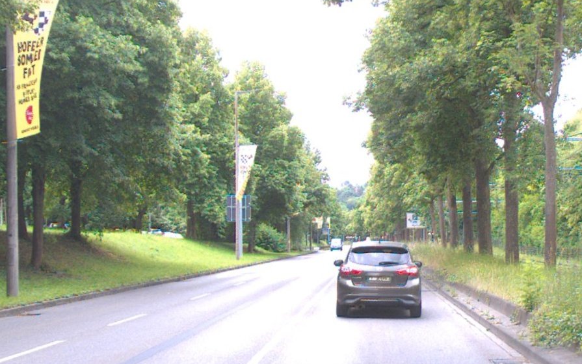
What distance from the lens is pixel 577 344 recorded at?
12.8 m

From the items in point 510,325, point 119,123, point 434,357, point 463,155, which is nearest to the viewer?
point 434,357

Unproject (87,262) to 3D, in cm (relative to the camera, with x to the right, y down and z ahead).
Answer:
(-877, 335, 4653)

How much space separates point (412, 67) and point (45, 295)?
1304cm

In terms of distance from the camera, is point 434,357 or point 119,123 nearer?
point 434,357

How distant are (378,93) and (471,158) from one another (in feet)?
36.4

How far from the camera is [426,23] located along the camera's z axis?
116 ft

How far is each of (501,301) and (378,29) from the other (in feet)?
51.5

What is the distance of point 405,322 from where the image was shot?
19.5m

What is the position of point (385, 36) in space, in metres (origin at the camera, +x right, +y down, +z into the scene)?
(3.15, -4.59, 34.97)

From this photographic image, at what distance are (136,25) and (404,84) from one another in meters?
9.12

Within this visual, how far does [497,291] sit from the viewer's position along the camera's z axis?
74.0ft

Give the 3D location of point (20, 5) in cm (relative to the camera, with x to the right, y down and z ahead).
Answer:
(-552, -345, 2248)

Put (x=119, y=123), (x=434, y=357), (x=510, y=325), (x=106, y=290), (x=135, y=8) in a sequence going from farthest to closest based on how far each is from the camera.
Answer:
(x=135, y=8)
(x=119, y=123)
(x=106, y=290)
(x=510, y=325)
(x=434, y=357)

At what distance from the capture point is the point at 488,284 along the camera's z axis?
24.3 m

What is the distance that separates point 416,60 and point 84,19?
10680 millimetres

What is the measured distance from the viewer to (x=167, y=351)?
14.5m

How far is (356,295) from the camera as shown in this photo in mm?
20459

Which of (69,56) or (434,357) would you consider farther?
(69,56)

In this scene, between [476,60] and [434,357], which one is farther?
[476,60]

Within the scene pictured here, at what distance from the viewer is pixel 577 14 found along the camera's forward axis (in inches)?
653

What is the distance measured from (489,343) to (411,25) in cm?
2084

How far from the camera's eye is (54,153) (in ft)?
110
